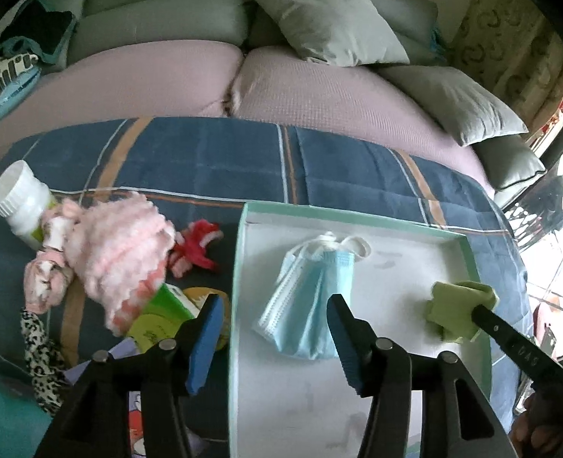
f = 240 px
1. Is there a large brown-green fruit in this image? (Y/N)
N
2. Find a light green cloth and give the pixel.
(454, 309)
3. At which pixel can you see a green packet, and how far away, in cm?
(163, 313), 13cm
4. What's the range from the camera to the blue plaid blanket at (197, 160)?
approximately 24cm
